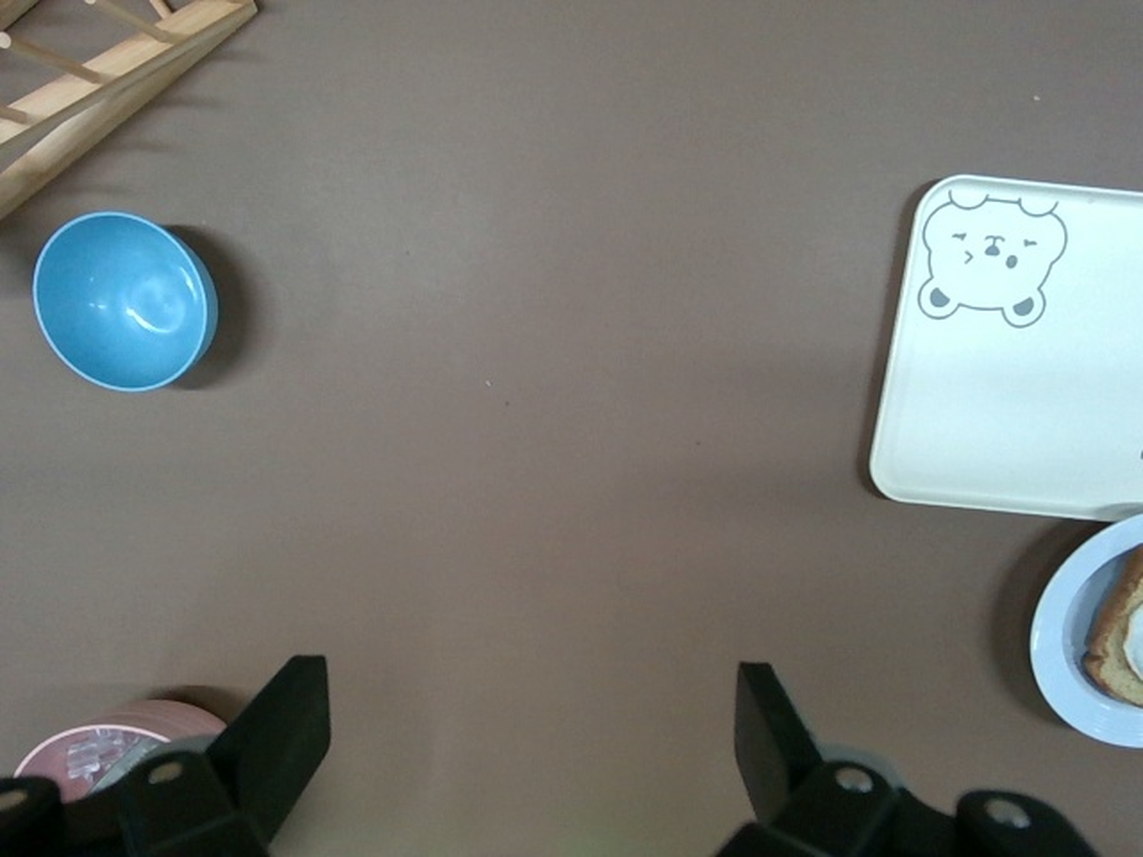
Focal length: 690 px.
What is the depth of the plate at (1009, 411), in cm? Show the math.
True size: about 26.8 cm
Edge pixels: (1003, 509), (1036, 182)
Apparent size = sqrt((1036 - 1003)^2 + (509 - 182)^2) = 329 px
Distance from the camera = focal length * true size / apparent size = 690 * 26.8 / 329 = 56.2 cm
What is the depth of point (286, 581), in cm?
62.1
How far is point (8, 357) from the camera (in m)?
0.586
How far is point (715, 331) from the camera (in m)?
0.571
